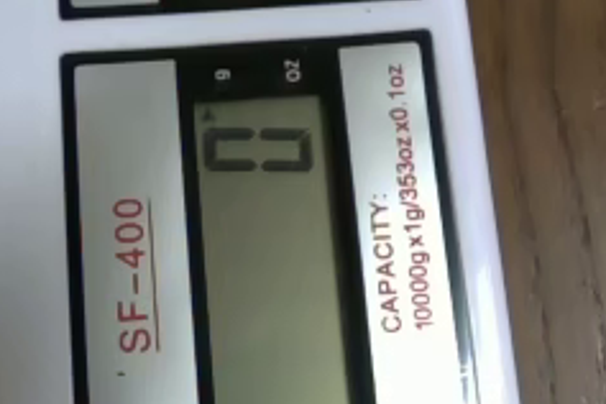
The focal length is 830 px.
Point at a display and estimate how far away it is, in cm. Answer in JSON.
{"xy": [259, 136], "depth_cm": 12.5}
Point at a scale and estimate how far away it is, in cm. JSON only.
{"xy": [111, 216], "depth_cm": 12.2}
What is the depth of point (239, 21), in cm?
12.8
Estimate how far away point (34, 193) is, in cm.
12.3
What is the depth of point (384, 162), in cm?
12.4
